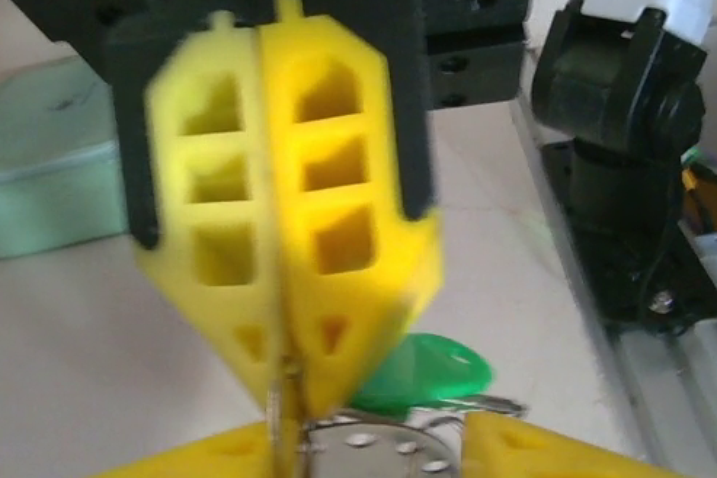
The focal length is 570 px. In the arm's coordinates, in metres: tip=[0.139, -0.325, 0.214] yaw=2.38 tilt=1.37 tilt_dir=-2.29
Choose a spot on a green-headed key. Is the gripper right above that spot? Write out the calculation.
Green-headed key: at (425, 372)
Going straight down, the gripper lands at: (374, 442)
Error right in the picture ≈ 0.010 m
Error up in the picture ≈ 0.017 m
Picture right, in the arm's axes = (cos(yaw), sin(yaw)) = (cos(2.38), sin(2.38)) = (-0.724, 0.690)
Picture up, in the arm's axes = (-sin(yaw), cos(yaw)) = (-0.690, -0.724)
Move = error right · picture right + error up · picture up = 0.010 · (-0.724, 0.690) + 0.017 · (-0.690, -0.724) = (-0.019, -0.005) m
Target = tip + move = (0.139, -0.325) + (-0.019, -0.005) = (0.120, -0.330) m
Length of the move = √((-0.019)² + (-0.005)²) = 0.01965 m
Lined up (within 0.02 m)? 0.01965 < 0.02, so yes
